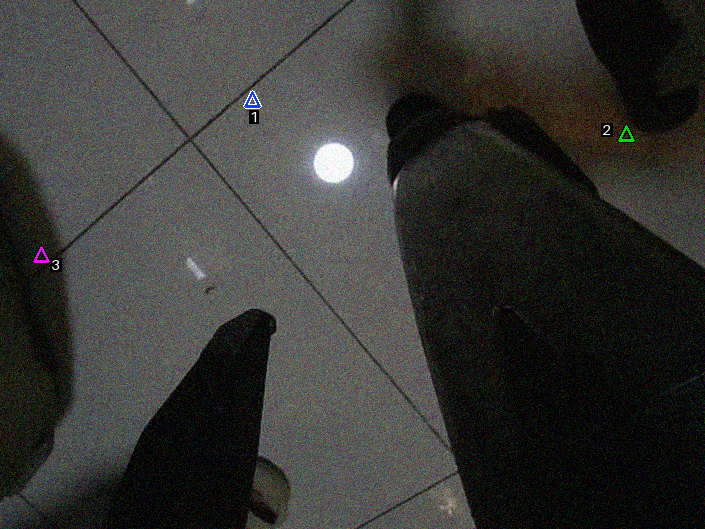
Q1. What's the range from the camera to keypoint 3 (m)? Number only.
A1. 0.66

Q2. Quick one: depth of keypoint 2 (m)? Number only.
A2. 0.59

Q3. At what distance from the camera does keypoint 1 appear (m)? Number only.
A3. 0.60

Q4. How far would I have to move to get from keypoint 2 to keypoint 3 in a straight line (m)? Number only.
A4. 0.74

